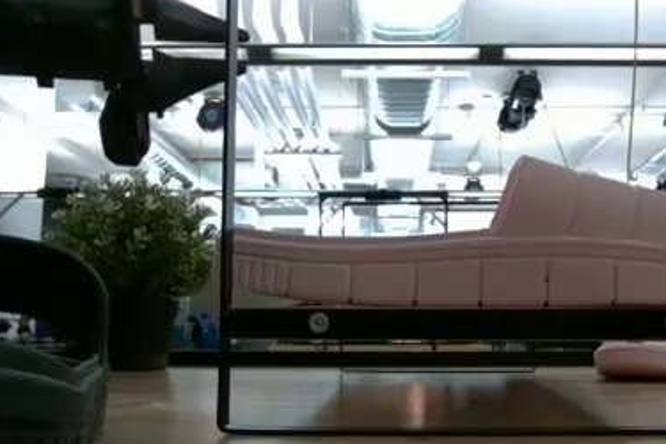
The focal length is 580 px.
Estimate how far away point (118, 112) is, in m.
0.454
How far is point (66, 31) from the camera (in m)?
0.385
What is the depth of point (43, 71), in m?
0.395
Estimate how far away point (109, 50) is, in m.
0.398
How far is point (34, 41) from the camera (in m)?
0.379
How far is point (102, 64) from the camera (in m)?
0.403
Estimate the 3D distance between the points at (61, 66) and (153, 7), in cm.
7.7
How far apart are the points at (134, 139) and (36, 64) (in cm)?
8.0
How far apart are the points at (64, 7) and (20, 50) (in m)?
0.040
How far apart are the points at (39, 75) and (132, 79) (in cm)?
6.0
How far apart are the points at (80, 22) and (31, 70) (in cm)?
4.8
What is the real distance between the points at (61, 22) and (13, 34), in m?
0.030
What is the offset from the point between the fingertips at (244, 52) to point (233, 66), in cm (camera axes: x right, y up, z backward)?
-0.9, -1.1, -0.2
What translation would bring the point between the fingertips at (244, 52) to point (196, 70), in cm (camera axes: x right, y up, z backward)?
-3.5, -1.7, 0.9
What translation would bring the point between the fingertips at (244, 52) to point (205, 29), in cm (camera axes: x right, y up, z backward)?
-1.8, 0.1, 4.0
